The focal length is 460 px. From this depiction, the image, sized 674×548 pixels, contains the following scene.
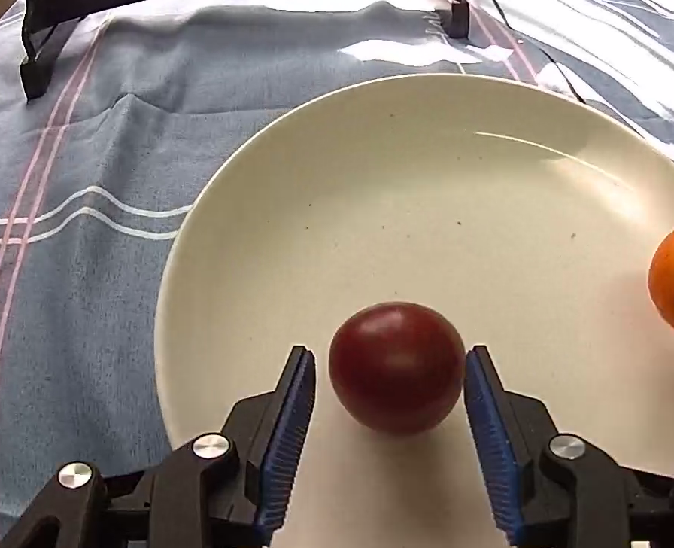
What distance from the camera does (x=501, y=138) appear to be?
0.223 m

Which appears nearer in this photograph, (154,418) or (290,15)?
(154,418)

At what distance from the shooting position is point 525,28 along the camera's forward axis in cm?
33.0

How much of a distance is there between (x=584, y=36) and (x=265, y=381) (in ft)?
1.287

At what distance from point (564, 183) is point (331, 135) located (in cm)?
12.3

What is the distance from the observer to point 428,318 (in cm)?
12.7

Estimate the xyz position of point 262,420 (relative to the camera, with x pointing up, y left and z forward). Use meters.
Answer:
(-0.029, 0.015, 0.089)

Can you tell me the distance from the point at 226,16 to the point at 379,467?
33.8cm

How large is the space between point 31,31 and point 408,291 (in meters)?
0.344

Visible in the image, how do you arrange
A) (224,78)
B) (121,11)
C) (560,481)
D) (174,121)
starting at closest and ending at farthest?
(560,481) → (174,121) → (224,78) → (121,11)

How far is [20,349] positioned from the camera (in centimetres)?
17.1

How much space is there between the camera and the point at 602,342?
0.562 ft

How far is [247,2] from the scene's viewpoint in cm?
34.0

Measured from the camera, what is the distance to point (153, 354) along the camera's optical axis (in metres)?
0.172

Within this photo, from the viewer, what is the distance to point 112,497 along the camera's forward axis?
0.071 metres

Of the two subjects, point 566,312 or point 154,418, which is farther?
point 566,312

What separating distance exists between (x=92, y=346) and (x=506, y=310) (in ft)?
0.549

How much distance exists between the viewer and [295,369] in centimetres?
10.8

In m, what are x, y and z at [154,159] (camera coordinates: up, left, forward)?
(0.060, 0.101, 0.234)

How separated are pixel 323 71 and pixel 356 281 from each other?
0.556 ft

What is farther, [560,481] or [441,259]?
[441,259]

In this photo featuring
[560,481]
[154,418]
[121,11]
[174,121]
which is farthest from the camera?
[121,11]

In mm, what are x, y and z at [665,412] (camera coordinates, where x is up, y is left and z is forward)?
(-61, -134, 151)
